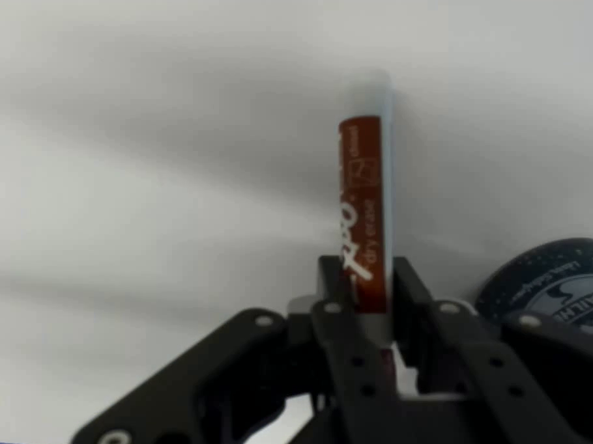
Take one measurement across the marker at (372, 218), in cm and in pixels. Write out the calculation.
Actual span ~ 1.6 cm
Opposite edges: (340, 218), (391, 218)
Span in the image = 391 - 340 = 51 px
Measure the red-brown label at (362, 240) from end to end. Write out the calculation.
Actual span ~ 6.2 cm
Opposite edges: (359, 117), (365, 312)
Span in the image = sqrt((365 - 359)**2 + (312 - 117)**2) = 195 px
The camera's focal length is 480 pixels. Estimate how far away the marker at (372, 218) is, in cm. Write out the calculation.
Distance = focal length * actual span / span in the image = 480 * 1.6 / 51 = 15.1 cm
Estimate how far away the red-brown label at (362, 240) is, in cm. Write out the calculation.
Distance = focal length * actual span / span in the image = 480 * 6.2 / 195 = 15.3 cm
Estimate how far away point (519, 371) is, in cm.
9.5
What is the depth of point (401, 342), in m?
0.143
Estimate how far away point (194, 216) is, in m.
0.215
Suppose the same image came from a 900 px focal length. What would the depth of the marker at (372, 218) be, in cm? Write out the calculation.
Distance = focal length * actual span / span in the image = 900 * 1.6 / 51 = 28.2 cm
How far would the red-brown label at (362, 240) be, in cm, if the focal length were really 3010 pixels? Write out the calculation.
Distance = focal length * actual span / span in the image = 3010 * 6.2 / 195 = 95.7 cm
